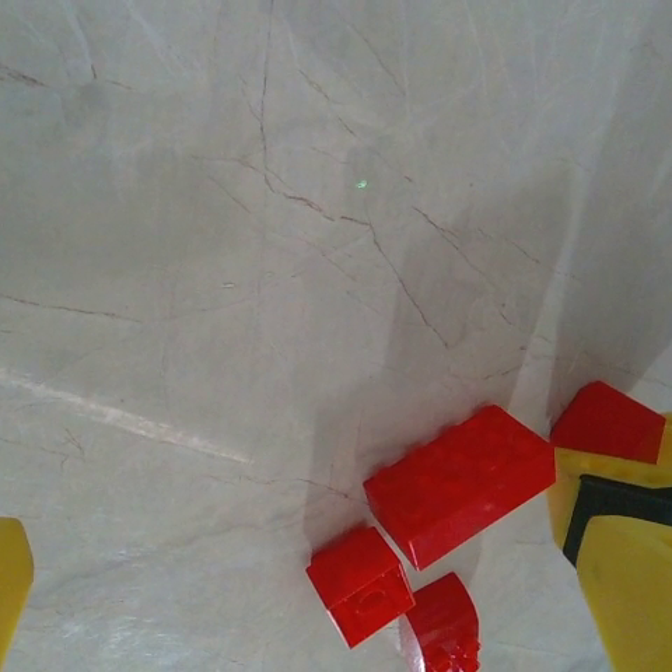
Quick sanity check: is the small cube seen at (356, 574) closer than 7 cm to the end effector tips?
No.

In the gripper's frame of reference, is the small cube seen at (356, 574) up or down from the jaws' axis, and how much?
9.3 cm down.

